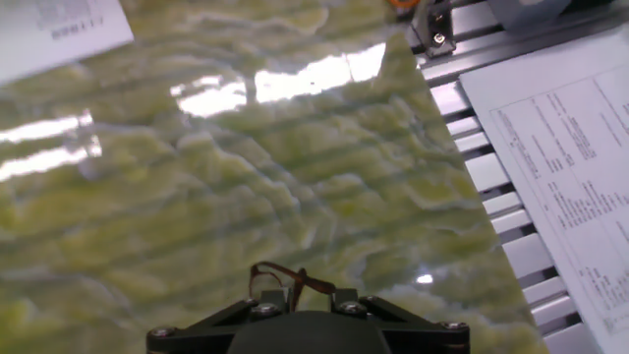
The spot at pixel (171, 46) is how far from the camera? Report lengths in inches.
About 16.7 in.
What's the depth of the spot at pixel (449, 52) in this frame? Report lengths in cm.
That's 44.5 cm.
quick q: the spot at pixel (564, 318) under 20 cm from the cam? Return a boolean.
false
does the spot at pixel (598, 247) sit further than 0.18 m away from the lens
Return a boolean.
true
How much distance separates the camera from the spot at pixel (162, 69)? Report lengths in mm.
415 mm, roughly.
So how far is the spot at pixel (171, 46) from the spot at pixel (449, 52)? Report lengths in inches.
Looks like 10.7 in.
